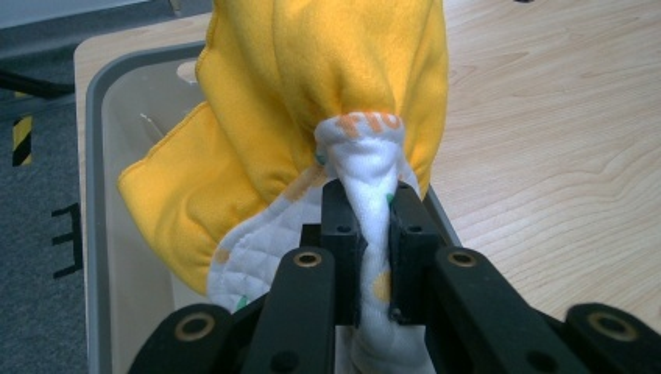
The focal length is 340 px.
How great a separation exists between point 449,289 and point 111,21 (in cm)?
156.8

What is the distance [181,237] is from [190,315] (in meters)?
0.094

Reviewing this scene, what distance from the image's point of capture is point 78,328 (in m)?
0.810

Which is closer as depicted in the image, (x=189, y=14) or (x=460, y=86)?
(x=460, y=86)

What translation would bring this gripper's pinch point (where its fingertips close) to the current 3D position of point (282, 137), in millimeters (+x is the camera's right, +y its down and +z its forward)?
(-27, -26, 11)

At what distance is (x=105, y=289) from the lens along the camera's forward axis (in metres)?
0.179

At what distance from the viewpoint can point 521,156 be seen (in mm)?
324

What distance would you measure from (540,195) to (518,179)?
2.3 centimetres

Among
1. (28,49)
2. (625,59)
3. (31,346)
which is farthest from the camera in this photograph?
(28,49)

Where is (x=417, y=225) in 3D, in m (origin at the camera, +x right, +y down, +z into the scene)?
(0.020, 0.009, 0.079)

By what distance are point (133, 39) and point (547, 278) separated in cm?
48.2

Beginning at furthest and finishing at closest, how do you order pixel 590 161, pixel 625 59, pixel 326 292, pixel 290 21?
pixel 625 59 > pixel 590 161 > pixel 290 21 > pixel 326 292

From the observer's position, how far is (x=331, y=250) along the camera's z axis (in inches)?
3.07

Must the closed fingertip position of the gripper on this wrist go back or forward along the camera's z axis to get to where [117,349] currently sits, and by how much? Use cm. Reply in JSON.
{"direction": "forward", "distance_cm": 5.7}

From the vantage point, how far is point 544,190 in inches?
12.10

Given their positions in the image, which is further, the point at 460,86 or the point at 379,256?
the point at 460,86

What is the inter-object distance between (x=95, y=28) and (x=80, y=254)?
2.773 ft

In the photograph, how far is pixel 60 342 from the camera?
0.798 m

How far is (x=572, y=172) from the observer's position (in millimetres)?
317

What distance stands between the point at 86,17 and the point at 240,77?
1528 millimetres

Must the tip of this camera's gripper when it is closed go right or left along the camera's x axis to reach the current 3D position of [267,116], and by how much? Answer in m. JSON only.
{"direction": "left", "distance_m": 0.033}

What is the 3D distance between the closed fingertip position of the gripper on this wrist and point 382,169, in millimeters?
31

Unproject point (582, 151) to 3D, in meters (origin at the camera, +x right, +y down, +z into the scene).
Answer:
(0.246, -0.035, 0.329)

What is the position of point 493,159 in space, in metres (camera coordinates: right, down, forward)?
(0.155, -0.026, 0.322)

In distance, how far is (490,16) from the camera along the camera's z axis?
0.421 metres

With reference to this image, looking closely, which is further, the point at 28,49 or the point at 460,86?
the point at 28,49

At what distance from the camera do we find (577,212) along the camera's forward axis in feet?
0.979
